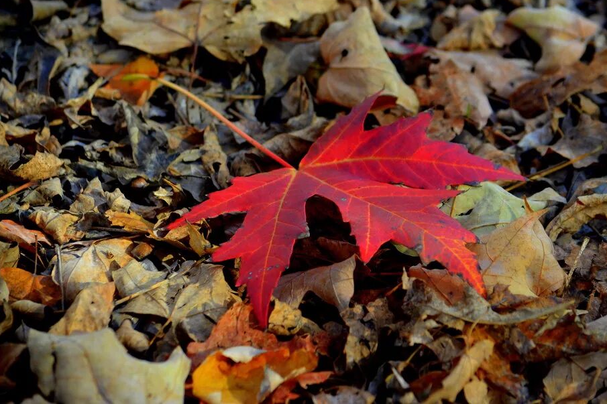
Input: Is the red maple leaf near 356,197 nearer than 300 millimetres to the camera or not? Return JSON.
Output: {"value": true}
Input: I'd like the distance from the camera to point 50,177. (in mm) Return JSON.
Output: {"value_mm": 224}
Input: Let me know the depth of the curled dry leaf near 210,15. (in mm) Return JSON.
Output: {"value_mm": 272}
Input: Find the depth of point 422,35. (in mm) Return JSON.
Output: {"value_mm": 315}
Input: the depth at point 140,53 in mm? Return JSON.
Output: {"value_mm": 272}
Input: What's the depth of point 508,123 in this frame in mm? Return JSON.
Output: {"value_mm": 270}
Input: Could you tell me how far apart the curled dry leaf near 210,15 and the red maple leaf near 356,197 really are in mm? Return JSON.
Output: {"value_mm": 115}
